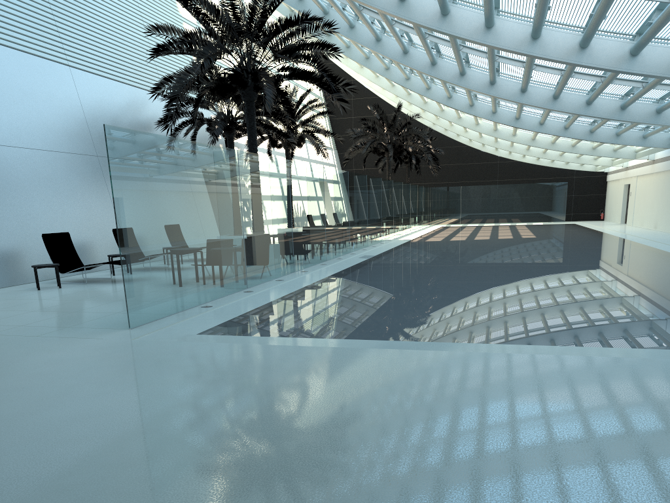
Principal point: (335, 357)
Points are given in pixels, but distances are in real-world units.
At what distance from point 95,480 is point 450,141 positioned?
42140 mm

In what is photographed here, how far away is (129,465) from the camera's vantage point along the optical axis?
363cm

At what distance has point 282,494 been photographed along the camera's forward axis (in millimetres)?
3206

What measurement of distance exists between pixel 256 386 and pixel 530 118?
2175 cm

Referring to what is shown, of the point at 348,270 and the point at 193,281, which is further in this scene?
the point at 348,270

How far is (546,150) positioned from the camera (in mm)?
31987

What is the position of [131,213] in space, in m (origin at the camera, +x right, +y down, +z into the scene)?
(-2.78, -1.97, 7.80)

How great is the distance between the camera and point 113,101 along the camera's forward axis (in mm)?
18063

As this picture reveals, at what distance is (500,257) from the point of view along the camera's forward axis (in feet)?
54.6

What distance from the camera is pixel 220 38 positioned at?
1264 cm

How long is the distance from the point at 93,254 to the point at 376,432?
14282 millimetres

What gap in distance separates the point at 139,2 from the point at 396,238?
45.8ft

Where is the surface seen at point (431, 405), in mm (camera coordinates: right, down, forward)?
(766, 381, 4529)

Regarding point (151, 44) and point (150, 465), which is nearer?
point (150, 465)

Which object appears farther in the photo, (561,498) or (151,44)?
(151,44)

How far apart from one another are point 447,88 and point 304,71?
30.6 feet

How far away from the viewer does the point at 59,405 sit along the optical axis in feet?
15.9

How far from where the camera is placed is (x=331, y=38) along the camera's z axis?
23.9 metres

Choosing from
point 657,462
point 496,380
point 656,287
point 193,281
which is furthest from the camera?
point 656,287

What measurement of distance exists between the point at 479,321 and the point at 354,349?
7.66 ft

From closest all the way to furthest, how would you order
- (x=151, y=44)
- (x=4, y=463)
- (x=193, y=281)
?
1. (x=4, y=463)
2. (x=193, y=281)
3. (x=151, y=44)

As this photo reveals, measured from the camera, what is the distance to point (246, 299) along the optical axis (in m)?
10.3

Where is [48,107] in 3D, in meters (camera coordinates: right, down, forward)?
(-7.69, -6.73, 15.33)
